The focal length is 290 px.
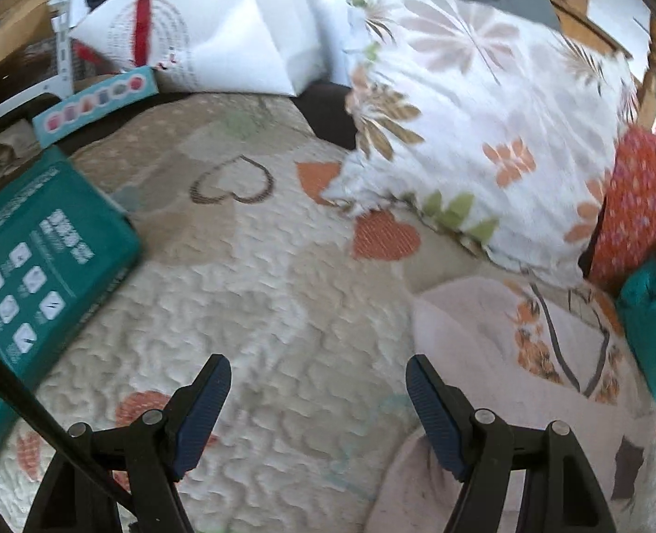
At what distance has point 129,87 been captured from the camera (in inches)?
11.60

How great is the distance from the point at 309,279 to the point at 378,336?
83mm

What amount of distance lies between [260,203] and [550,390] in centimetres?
39.8

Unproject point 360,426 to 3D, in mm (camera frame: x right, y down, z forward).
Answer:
(25, 120, 191)

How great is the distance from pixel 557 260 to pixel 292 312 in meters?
0.383

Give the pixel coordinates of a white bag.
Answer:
[211, 31]

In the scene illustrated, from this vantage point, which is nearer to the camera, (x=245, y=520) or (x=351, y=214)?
(x=245, y=520)

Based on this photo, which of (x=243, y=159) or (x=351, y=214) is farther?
(x=243, y=159)

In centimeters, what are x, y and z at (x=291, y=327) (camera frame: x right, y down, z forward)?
(-3.0, 5.0, 23.3)

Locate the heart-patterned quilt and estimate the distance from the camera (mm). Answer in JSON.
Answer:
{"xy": [276, 273], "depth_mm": 267}

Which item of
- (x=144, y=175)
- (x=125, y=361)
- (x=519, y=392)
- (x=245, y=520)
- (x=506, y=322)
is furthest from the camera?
(x=144, y=175)

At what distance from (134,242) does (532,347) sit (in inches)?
16.75

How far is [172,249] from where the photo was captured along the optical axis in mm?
256

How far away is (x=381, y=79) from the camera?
342mm

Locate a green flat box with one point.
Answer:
[30,273]

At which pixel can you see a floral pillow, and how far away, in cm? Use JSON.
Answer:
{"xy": [486, 133], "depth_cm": 29.4}

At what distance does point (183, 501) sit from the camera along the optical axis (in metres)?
0.121

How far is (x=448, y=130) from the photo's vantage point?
30.7 cm

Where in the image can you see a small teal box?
[95, 96]

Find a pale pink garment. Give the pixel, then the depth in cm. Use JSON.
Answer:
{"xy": [486, 333], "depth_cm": 26.5}

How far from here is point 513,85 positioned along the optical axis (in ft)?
0.831

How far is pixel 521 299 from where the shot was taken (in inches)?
11.48

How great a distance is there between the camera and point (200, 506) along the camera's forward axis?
0.122 metres
